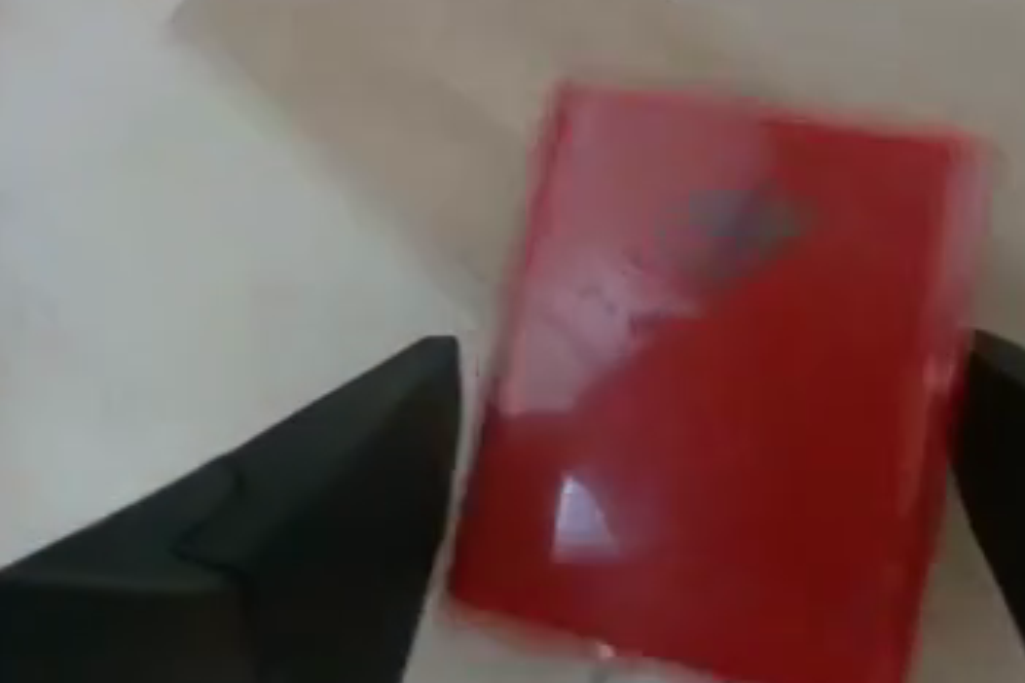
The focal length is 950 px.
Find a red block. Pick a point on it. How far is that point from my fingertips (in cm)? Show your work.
Where the fingertips would meet: pixel (713, 376), depth ~ 11.0 cm
Red block: pixel (708, 494), depth ~ 8.5 cm
Ahead = object depth - fingertip depth = 8.5 - 11.0 = -2.5 cm
Right of the fingertips ~ -0.3 cm
Down from the fingertips ~ 0.6 cm
Distance = sqrt(ahead**2 + right**2 + down**2) = sqrt((-2.5)**2 + (-0.3)**2 + 0.6**2) = 2.6 cm
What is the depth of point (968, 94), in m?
0.116
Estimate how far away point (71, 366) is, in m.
0.132
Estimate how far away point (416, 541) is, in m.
0.090
